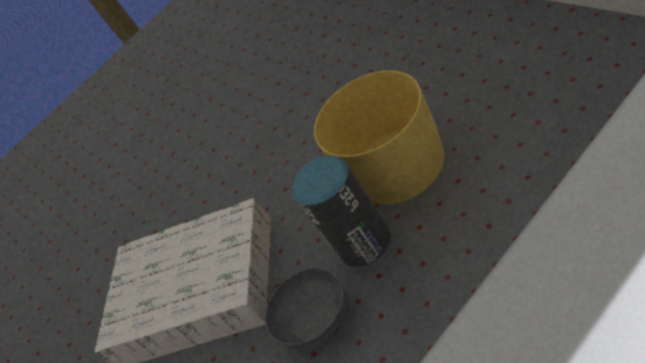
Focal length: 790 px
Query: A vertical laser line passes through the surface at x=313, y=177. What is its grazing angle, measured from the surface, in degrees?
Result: Around 90 deg
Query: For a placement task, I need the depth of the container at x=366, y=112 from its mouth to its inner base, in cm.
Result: Around 9.1 cm
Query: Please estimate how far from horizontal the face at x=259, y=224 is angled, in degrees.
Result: Around 90 deg
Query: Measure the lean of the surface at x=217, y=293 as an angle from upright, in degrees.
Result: Around 90 deg
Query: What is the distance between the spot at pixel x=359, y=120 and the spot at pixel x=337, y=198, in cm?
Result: Around 19.7 cm
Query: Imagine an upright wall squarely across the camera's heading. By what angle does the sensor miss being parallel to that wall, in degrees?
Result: Around 40 deg
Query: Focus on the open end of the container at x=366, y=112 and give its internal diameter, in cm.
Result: Around 13.0 cm
